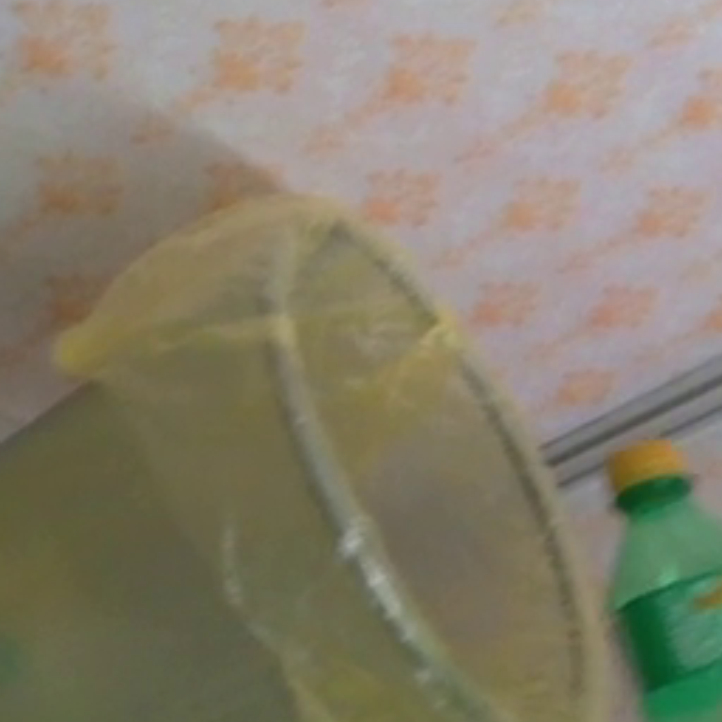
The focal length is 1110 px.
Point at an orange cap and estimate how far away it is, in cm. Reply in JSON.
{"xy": [644, 461], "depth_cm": 41.4}
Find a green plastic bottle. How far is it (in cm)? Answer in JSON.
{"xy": [700, 616], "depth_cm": 36.8}
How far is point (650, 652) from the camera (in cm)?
37.6
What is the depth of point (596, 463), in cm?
89.5
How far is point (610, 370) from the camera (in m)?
0.86
